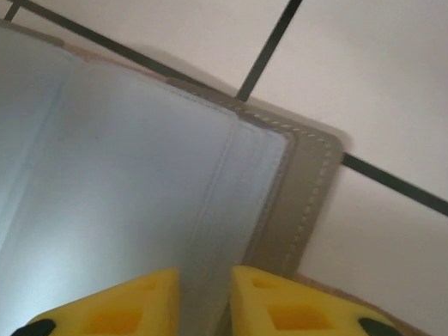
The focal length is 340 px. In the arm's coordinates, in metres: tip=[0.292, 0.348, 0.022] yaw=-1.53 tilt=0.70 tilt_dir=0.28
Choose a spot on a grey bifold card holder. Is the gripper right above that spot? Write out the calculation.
Grey bifold card holder: at (79, 175)
Spot straight below the gripper: (208, 282)
Gap right in the picture ≈ -0.038 m
Gap up in the picture ≈ 0.033 m
Picture right, in the arm's axes = (cos(yaw), sin(yaw)) = (cos(-1.53), sin(-1.53)) = (0.041, -0.999)
Picture up, in the arm's axes = (-sin(yaw), cos(yaw)) = (0.999, 0.041)
Move = gap right × picture right + gap up × picture up = -0.038 × (0.041, -0.999) + 0.033 × (0.999, 0.041) = (0.031, 0.039) m
New position = tip + move = (0.292, 0.348) + (0.031, 0.039) = (0.323, 0.387) m
Length of the move = √(0.031² + 0.039²) = 0.050 m
Lined up (within 0.02 m)? 0.050 ≥ 0.02, so no
